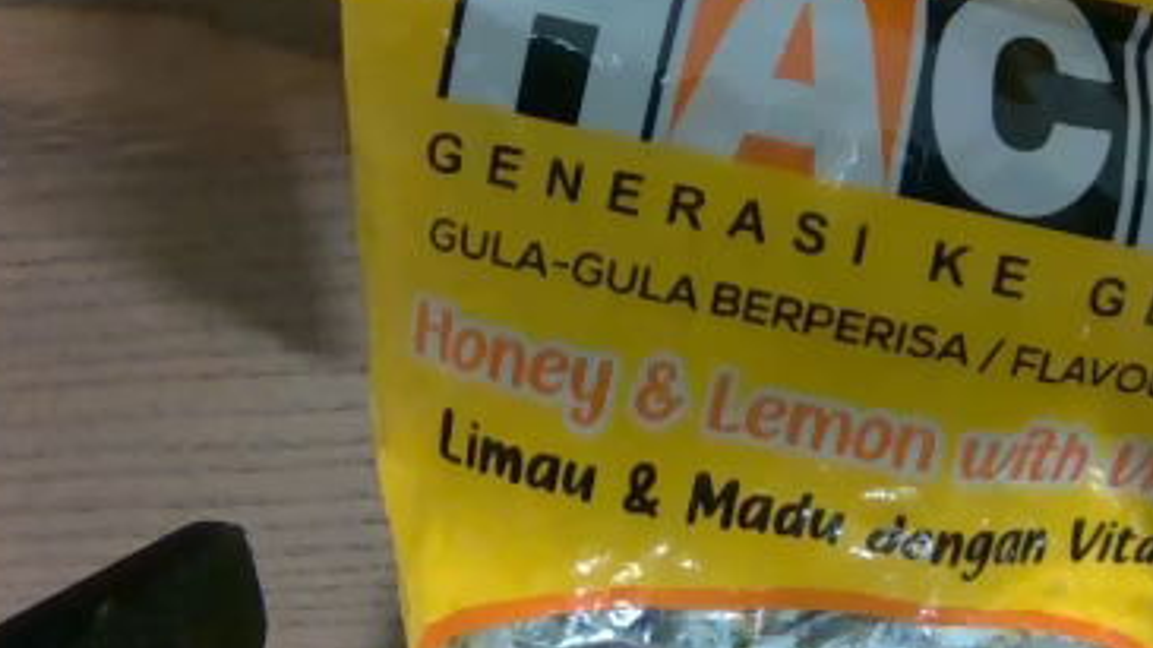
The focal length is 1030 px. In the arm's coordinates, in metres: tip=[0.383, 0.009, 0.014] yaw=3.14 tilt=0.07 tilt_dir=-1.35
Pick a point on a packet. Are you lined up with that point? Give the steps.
Packet: pixel (1034, 42)
Going straight down, the gripper lands at: (712, 582)
Gap right in the image: about 0.024 m
Gap up in the image: about 0.050 m
Image right, in the arm's axes = (cos(yaw), sin(yaw)) = (cos(3.14), sin(3.14)) = (-1.000, 0.002)
Image up, in the arm's axes = (-sin(yaw), cos(yaw)) = (-0.002, -1.000)
Move = gap right * image right + gap up * image up = 0.024 * (-1.000, 0.002) + 0.050 * (-0.002, -1.000) = (-0.024, -0.050) m
New position = tip + move = (0.383, 0.009) + (-0.024, -0.050) = (0.359, -0.041) m
Length of the move = sqrt((-0.024)^2 + (-0.050)^2) = 0.055 m
Lined up (within 0.02 m)? 0.055 >= 0.02, so no
